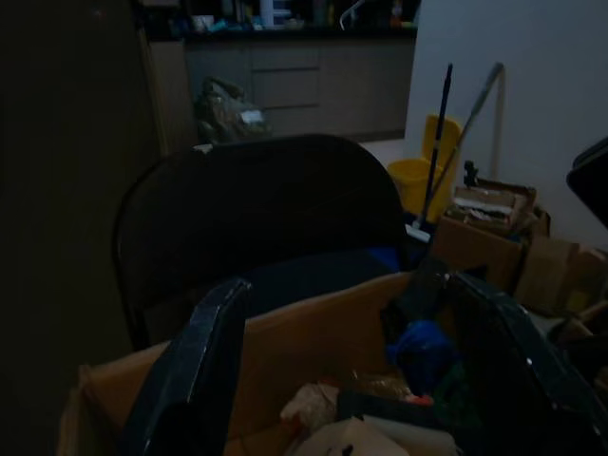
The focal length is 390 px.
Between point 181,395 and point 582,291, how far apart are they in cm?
111.6

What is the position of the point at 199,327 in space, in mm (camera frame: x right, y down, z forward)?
(-23, 21, 80)

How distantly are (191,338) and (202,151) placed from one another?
1.532ft

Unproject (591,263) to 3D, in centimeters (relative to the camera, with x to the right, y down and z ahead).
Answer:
(67.0, 8.6, 92.3)

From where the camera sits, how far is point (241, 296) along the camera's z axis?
94 mm

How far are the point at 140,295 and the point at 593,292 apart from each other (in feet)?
3.22

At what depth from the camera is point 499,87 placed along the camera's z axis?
1163 millimetres

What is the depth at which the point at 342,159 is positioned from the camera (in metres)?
0.59

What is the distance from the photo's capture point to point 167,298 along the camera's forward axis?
0.51m

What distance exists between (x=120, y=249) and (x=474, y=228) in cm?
94.1

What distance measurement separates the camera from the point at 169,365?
0.234 ft

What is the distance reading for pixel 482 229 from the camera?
1.09 meters

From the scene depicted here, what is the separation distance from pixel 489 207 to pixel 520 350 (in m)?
1.17

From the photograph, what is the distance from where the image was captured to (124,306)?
0.51 meters

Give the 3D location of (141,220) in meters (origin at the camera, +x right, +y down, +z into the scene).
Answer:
(-0.210, -0.008, 0.484)

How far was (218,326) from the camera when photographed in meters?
0.08

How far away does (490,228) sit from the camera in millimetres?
1086
